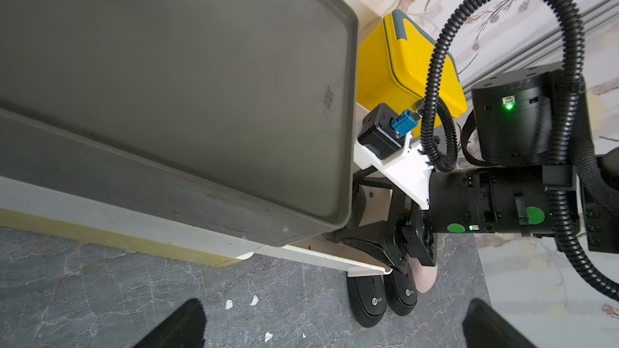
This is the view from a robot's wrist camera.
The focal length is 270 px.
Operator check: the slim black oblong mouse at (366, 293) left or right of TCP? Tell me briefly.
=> The slim black oblong mouse at (366, 293)? right.
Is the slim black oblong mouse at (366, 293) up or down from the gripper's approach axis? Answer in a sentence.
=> Move the gripper down.
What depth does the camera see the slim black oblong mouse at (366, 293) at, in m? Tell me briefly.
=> 0.392 meters, roughly.
